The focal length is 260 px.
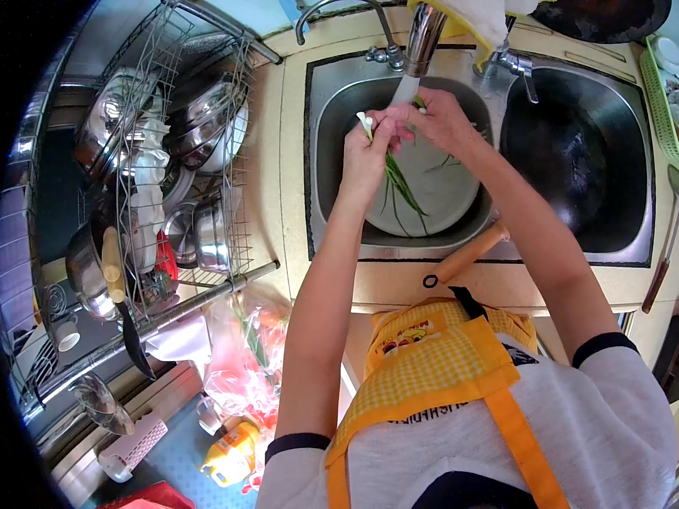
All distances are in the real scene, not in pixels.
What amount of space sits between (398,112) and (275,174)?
12.69 inches

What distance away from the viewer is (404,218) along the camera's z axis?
52.3cm

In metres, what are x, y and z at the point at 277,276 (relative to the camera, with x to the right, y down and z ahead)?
(-0.136, 0.045, 0.563)

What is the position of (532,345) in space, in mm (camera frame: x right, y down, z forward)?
(303, 147, 315)

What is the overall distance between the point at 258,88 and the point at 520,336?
28.58 inches

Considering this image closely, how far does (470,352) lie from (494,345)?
0.072ft

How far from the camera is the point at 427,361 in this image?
0.211 meters

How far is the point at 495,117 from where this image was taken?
35.9 centimetres

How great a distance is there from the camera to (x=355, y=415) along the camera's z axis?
0.628 ft

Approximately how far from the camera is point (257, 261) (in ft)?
1.866

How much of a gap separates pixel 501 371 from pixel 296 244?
17.64 inches

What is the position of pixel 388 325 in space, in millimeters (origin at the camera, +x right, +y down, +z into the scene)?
(77, 116, 409)

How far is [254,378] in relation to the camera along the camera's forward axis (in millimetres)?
524

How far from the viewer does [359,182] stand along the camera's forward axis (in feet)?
0.953

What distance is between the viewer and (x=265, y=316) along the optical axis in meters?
0.547

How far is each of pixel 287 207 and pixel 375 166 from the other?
28.0 cm

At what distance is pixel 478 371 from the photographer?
0.170m
